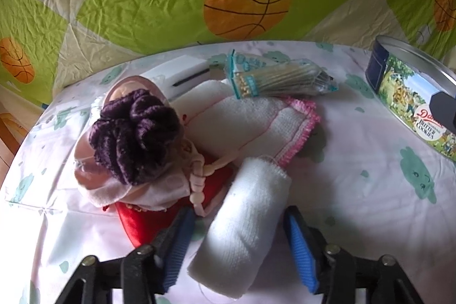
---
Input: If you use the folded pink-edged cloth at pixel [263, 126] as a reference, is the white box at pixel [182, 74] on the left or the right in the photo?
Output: left
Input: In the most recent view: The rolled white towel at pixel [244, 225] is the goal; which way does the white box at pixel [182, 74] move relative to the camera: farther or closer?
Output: closer
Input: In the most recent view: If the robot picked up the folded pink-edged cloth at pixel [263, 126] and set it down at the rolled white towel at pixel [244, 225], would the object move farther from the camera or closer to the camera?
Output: closer
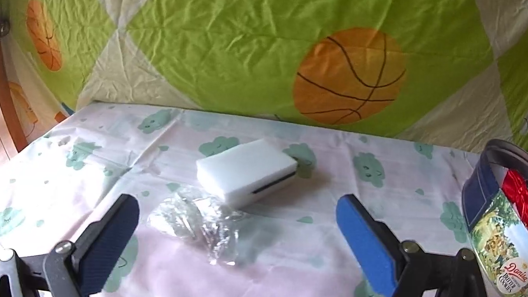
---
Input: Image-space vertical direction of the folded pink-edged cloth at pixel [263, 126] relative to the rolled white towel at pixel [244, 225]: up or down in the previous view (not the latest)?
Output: up
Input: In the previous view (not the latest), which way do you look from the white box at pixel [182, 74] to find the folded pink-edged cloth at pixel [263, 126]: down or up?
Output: down
